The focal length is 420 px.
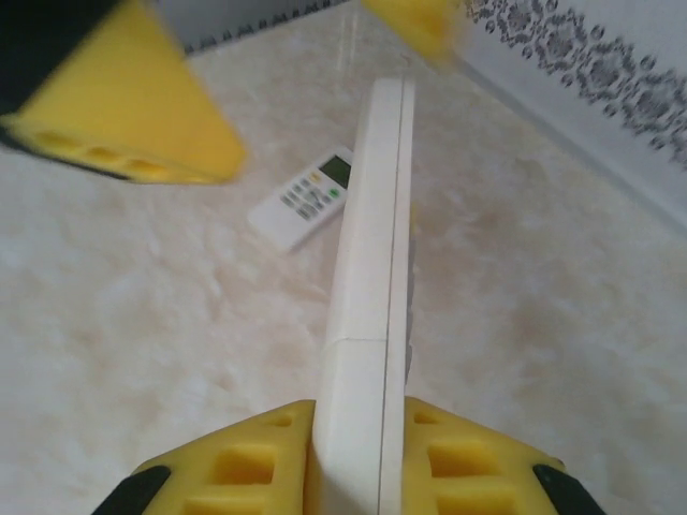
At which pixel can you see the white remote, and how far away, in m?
[365, 279], 0.085 m

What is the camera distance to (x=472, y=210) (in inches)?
16.80

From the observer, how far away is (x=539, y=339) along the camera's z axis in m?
0.36

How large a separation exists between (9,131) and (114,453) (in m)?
0.25

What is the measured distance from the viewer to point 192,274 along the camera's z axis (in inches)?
14.25

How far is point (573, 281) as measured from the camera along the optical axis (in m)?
0.40

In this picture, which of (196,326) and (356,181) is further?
(196,326)

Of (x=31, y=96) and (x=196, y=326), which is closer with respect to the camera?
(x=31, y=96)

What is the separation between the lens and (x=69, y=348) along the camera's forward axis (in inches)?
12.60

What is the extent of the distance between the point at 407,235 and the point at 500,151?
0.43m

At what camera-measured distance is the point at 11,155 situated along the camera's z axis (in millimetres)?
408

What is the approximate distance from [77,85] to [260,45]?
47.7cm

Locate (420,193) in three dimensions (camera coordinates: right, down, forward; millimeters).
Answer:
(78, -70, 432)

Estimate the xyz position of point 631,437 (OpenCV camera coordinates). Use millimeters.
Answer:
(225, 137, 326)

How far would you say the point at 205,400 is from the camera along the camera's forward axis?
311mm

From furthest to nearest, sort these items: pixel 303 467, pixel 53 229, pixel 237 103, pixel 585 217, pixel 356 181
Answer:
pixel 237 103 → pixel 585 217 → pixel 53 229 → pixel 356 181 → pixel 303 467

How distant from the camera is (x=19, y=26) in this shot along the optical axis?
0.347 ft
